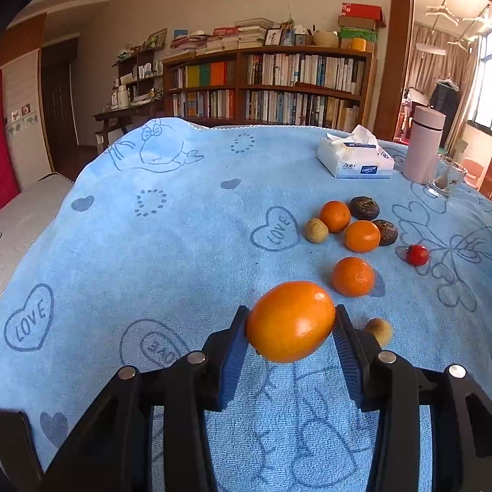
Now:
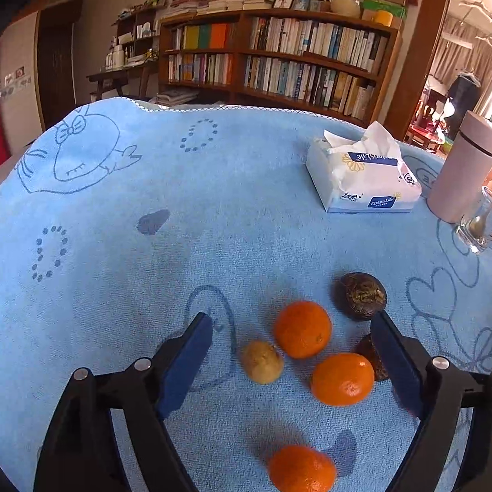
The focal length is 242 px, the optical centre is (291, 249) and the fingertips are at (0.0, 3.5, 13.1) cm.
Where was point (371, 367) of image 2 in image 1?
[377, 229]
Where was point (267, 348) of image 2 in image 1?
[318, 220]
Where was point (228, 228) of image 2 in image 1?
[281, 183]
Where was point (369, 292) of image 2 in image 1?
[367, 200]
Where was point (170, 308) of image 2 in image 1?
[256, 216]
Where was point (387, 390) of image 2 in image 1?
[392, 252]
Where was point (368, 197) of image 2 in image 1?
[360, 166]
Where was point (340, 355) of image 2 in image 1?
[358, 222]
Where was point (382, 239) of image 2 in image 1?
[373, 189]
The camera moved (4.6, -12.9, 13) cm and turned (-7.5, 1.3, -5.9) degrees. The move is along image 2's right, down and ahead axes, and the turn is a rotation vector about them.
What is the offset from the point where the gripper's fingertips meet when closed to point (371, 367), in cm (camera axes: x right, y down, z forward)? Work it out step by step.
Same point in image 1: (377, 229)
Lens distortion: too large to triangulate
Estimated depth: about 13.7 cm
Right of the camera: about 5.1 cm
Down from the camera: about 7.6 cm
Offset = (right, down, depth) - fingertips = (5.1, 7.6, 13.7) - (0.0, 3.5, 13.1) = (5.1, 4.1, 0.6) cm
Between the fingers? no
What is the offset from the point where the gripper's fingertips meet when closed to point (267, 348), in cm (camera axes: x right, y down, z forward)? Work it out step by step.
Same point in image 1: (318, 220)
Lens distortion: small
With the camera's turn undone = (318, 220) rotated by (7.5, -1.3, 5.9) degrees = (318, 190)
Disparity in y = 190 - 348 = -158 px
Pixels from centre = 190 - 249 = -59 px
Depth = (focal length * move down - pixels from centre * move ahead) / disparity = (242 * (-12.9) - (-59) * 13) / (-158) = (-3121.8 - (-767)) / (-158) = -2354.8 / (-158) = 14.9 cm
Right of the camera: about -1.6 cm
Down from the camera: about 6.4 cm
Offset = (right, down, depth) - fingertips = (-1.6, 6.4, 14.9) - (0.0, 3.5, 13.1) = (-1.6, 2.9, 1.8) cm
Between the fingers? no
